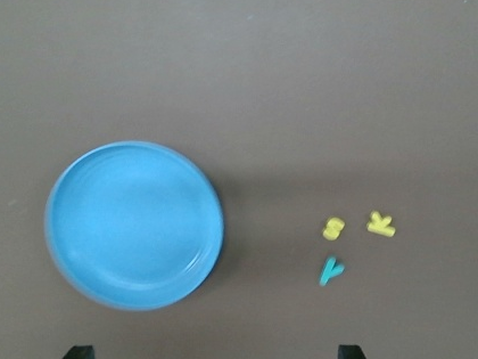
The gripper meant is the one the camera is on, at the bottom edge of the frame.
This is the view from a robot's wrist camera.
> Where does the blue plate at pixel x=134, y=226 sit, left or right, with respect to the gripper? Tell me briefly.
Easy: left.
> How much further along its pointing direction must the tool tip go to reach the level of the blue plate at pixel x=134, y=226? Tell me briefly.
0.355 m forward.
